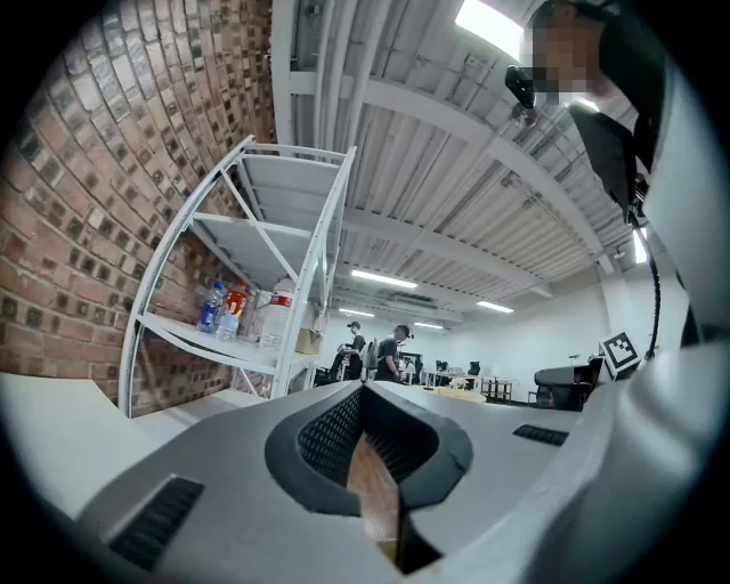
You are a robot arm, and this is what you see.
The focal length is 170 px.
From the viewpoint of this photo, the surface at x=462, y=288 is four hundred two centimetres away.
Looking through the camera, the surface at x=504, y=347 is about three hundred eighty-five centimetres away.
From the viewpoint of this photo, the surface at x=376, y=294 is four hundred ninety-six centimetres away.
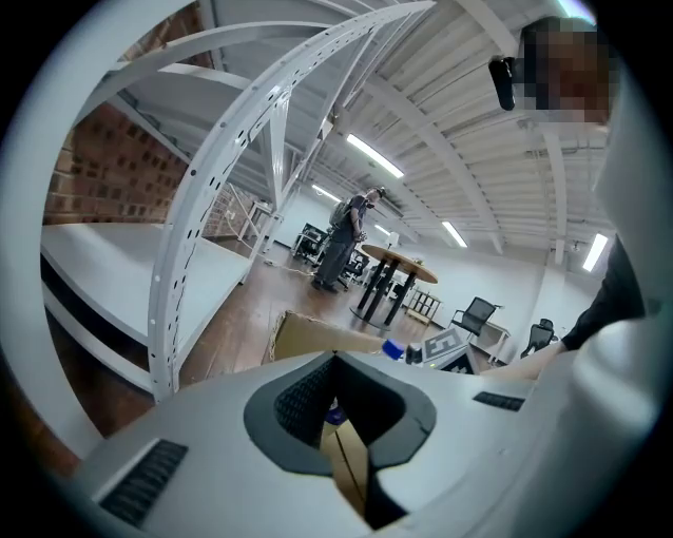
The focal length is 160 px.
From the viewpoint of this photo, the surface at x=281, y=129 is twenty-two centimetres away.
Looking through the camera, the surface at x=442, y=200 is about three hundred twenty-eight centimetres away.
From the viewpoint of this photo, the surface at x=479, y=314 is two hundred nine centimetres away.
